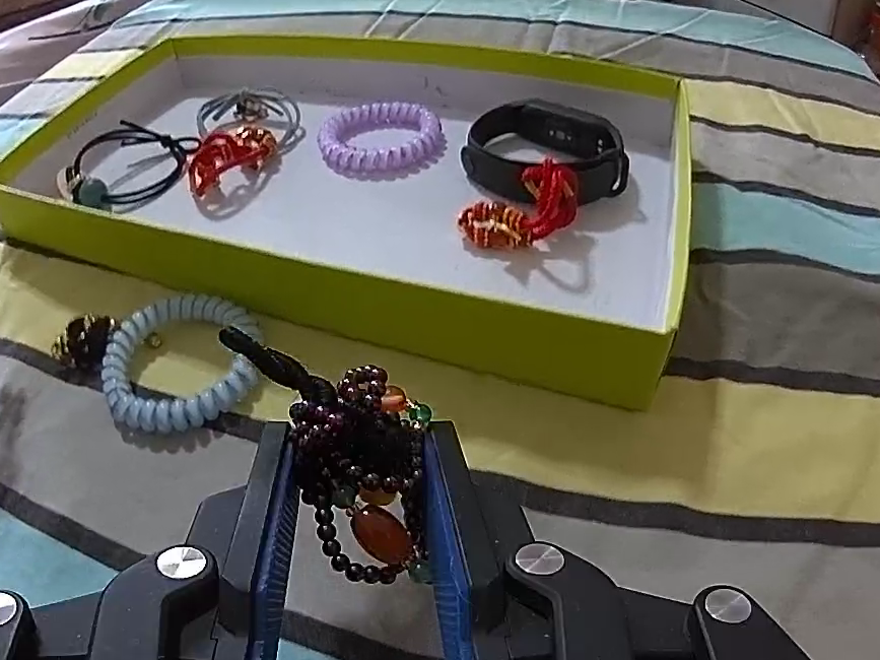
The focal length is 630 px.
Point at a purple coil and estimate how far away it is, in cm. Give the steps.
Pixel: (427, 142)
Edge pixels: (318, 142), (444, 132)
Size in pixels = sqrt((444 - 318)^2 + (142 - 132)^2) = 126 px
Actual size ≈ 5.4 cm
Depth = focal length * actual size / size in pixels = 630 * 5.4 / 126 = 27.0 cm
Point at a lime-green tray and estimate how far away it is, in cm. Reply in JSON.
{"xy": [573, 353], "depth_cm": 15.6}
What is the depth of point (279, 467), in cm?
10.1
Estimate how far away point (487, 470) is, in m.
0.158
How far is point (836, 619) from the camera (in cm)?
10.5
